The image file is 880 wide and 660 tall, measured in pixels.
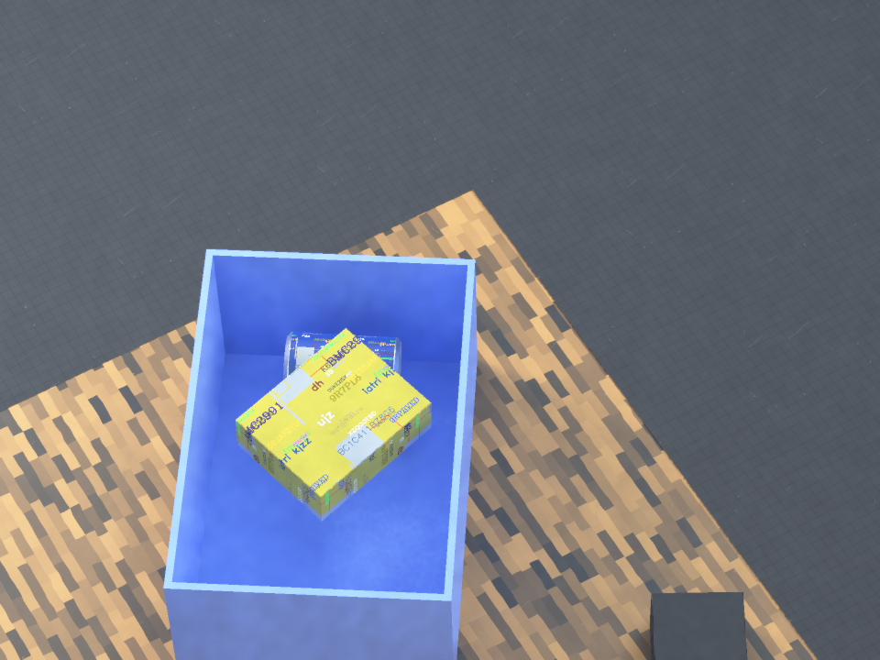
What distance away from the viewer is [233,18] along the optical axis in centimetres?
472.1

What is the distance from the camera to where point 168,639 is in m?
3.23

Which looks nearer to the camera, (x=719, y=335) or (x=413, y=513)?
(x=413, y=513)

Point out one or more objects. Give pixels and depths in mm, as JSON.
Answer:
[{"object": "box", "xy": [334, 423], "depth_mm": 3159}]

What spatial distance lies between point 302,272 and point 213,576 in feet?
1.00

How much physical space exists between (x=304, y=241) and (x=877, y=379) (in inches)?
30.52

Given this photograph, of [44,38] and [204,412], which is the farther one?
[44,38]

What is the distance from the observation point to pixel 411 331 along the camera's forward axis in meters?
3.36

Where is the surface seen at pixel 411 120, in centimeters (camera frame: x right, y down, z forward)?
(-3.9, -28.4, 461.1)

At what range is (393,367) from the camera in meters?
3.25

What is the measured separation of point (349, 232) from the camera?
450.5cm

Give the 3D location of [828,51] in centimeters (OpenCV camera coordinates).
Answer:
(53.3, -38.2, 466.5)

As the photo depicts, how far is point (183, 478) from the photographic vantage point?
3.13 metres

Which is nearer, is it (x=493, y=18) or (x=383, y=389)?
(x=383, y=389)

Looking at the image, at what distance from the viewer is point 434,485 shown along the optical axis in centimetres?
331.7

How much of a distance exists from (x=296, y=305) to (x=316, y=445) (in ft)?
0.76

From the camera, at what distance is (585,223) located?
450.6cm

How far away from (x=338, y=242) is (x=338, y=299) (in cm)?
117.8
